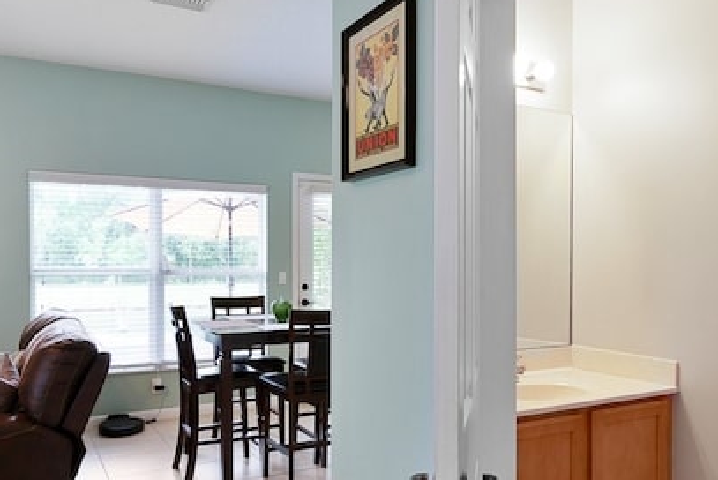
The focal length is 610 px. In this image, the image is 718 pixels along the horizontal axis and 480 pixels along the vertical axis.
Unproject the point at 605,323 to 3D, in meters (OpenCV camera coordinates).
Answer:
(1.11, 0.38, 2.67)

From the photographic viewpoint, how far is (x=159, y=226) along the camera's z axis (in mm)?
5280

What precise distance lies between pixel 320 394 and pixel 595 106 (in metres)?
2.11

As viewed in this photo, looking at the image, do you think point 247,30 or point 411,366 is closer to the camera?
point 411,366

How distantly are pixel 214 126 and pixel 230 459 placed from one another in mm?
3053

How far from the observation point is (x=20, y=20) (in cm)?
398

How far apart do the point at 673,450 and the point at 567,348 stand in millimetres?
622

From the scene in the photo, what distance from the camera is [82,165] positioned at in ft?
16.2

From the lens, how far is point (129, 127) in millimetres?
5118

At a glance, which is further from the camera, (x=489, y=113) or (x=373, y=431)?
(x=373, y=431)

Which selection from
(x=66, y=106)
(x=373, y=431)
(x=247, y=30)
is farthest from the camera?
(x=66, y=106)

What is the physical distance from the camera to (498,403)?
1.69 metres

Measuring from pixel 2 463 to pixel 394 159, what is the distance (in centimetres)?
226

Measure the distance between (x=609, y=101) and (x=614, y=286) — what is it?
0.82 metres

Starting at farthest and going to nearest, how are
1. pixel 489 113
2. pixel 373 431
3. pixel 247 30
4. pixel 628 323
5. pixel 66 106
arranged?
pixel 66 106 → pixel 247 30 → pixel 628 323 → pixel 373 431 → pixel 489 113

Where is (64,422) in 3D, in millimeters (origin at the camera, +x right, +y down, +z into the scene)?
(-1413, 882, 2949)

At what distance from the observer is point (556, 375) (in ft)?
8.66

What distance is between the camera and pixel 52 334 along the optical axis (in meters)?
3.20

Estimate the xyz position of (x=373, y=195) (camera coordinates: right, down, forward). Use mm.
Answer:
(53, -157, 2158)

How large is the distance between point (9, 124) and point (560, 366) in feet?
14.1

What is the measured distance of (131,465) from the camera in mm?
4020

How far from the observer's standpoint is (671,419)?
2.36m

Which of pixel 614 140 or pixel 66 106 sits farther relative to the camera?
pixel 66 106
